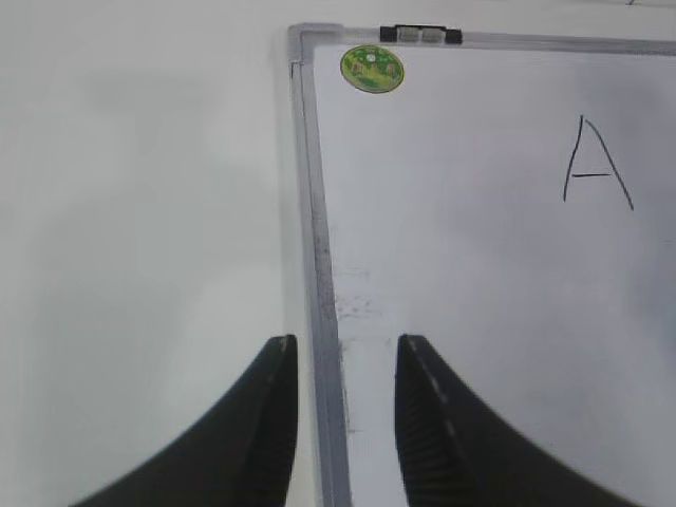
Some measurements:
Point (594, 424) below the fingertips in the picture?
yes

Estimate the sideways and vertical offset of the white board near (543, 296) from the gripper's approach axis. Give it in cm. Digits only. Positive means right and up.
[13.7, -9.5]

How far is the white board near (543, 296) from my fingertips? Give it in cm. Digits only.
27.6

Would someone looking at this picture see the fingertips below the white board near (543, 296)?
yes

